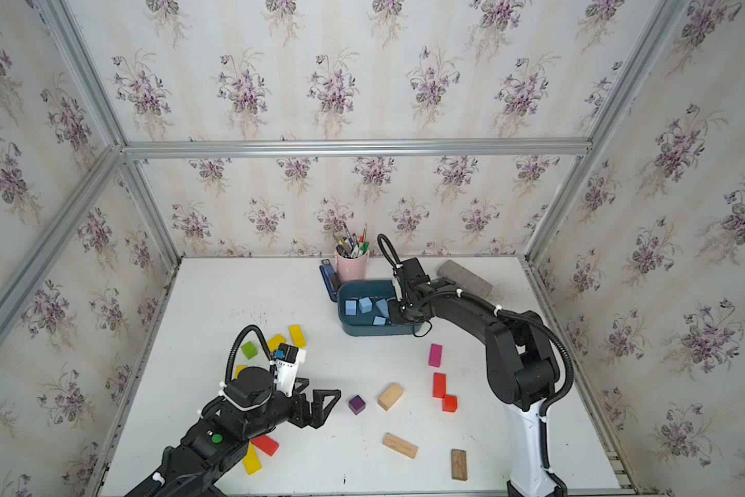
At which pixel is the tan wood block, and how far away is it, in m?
(395, 390), 0.919 m
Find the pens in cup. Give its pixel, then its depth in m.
(350, 247), 1.125 m
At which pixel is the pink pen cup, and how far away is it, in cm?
(347, 269), 113.2 cm
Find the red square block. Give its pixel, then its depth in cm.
(449, 403), 90.2 cm
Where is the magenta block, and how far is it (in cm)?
(435, 352), 99.9 cm
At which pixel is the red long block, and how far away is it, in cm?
(439, 378), 95.4 cm
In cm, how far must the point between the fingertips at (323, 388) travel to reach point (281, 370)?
12.3
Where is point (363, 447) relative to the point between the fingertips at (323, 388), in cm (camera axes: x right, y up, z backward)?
8.5, -15.1, -7.5
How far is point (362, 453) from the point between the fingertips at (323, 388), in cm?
19.5
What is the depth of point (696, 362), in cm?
72.7
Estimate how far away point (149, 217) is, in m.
1.09
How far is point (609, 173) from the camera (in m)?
0.94
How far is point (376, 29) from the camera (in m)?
0.81
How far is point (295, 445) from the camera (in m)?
0.86
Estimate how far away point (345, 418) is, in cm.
90.6
